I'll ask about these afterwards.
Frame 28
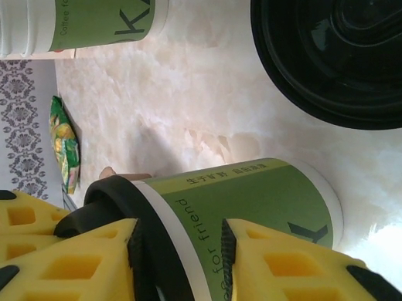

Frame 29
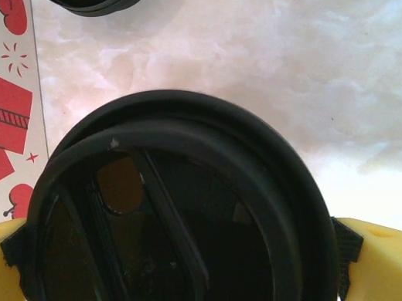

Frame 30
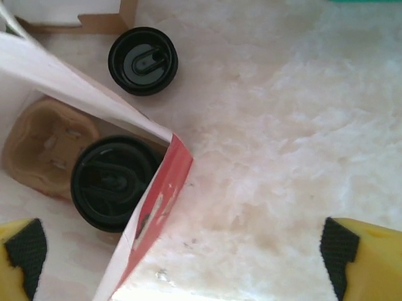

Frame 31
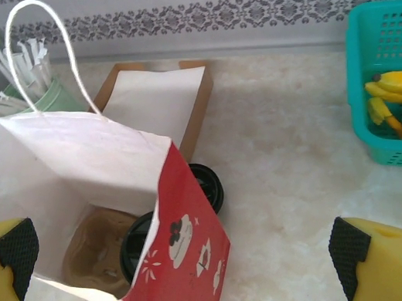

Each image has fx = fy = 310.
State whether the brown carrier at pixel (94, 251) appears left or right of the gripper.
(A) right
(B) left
B
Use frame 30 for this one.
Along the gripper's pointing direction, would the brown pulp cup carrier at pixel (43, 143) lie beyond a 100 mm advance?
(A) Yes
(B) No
A
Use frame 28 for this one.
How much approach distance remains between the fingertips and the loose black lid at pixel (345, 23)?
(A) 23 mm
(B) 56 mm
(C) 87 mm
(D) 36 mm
B
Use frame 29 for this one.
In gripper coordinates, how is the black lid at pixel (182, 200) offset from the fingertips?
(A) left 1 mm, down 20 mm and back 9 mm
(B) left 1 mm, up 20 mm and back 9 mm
B
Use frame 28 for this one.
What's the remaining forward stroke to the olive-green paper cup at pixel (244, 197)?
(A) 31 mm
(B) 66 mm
A
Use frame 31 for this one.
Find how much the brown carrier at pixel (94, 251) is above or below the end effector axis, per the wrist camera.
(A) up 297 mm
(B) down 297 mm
B
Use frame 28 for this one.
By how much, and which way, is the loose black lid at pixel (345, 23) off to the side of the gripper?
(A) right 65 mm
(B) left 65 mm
A
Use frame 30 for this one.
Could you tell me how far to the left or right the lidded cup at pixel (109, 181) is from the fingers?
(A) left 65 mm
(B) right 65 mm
A
